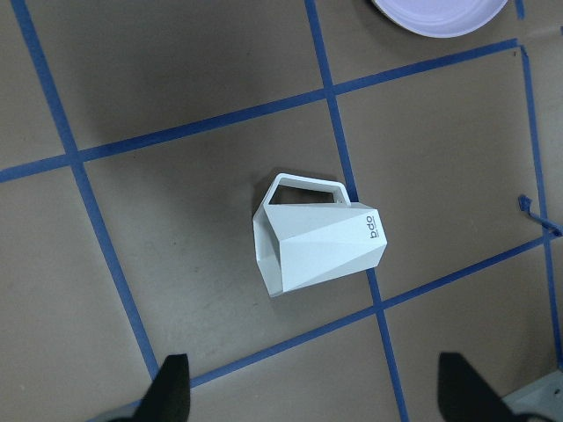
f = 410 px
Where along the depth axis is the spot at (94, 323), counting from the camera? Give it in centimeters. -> ~36.8 cm
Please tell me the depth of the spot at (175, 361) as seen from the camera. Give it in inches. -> ~5.4 in
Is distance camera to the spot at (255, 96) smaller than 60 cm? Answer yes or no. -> yes
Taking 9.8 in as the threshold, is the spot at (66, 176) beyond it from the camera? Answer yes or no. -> yes
